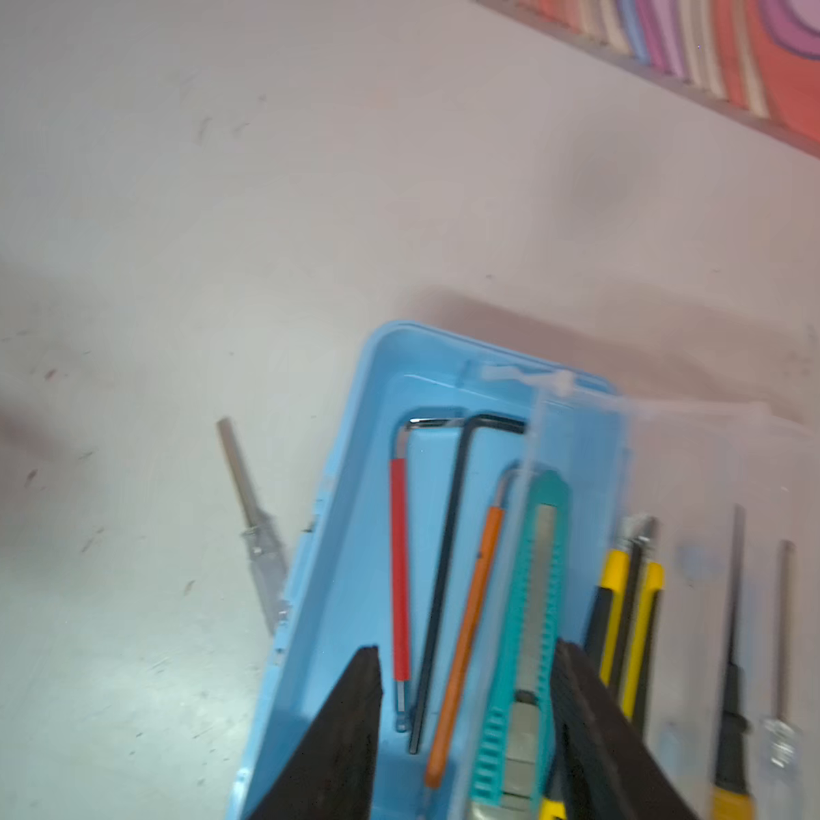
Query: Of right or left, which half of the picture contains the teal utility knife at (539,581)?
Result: right
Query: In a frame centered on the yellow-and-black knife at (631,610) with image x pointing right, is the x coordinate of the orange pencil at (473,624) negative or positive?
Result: negative
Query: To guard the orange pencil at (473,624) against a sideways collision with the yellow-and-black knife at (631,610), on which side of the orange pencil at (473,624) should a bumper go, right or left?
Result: right
